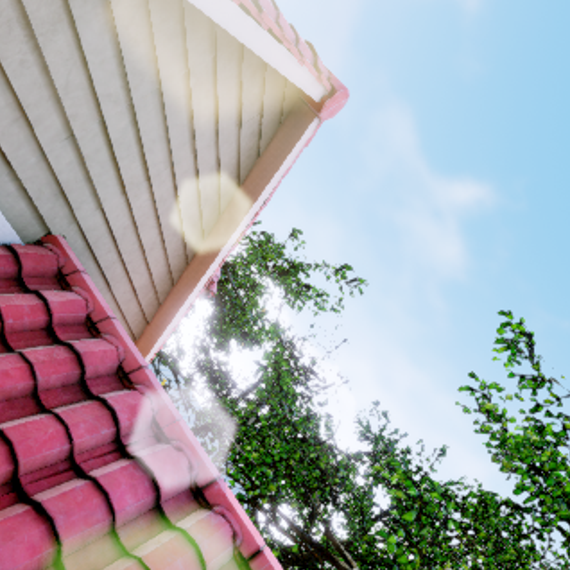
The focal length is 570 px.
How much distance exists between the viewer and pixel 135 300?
690 cm

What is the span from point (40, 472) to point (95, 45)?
106 inches

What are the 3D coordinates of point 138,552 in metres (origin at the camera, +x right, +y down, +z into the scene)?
(-0.90, 1.62, 3.30)

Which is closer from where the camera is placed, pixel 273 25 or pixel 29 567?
pixel 29 567

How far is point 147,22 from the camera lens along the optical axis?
3728 millimetres

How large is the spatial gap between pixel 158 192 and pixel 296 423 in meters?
6.23

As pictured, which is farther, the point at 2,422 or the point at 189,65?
the point at 189,65

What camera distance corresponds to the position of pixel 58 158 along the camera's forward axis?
410 cm

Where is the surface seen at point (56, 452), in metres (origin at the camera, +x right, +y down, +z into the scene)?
(-1.44, 1.04, 3.36)

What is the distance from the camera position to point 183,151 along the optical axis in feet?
16.8

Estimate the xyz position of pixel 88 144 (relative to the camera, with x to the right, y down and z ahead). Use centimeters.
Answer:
(-151, -107, 421)

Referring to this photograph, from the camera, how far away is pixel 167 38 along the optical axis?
3.95 meters

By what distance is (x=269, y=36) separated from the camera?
4.24 m

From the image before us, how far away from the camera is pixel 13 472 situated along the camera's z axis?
3.09 meters

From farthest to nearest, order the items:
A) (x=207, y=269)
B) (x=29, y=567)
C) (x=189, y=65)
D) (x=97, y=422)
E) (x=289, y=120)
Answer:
(x=207, y=269) → (x=289, y=120) → (x=189, y=65) → (x=97, y=422) → (x=29, y=567)

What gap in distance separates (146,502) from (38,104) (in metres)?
2.70

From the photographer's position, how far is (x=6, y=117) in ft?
11.5

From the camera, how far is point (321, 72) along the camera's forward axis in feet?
16.7

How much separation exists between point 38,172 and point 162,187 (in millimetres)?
1420

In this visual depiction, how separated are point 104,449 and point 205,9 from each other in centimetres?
291

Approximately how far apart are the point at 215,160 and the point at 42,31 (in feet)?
8.25

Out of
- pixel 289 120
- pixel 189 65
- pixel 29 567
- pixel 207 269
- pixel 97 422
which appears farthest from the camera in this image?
pixel 207 269

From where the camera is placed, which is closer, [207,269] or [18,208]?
[18,208]
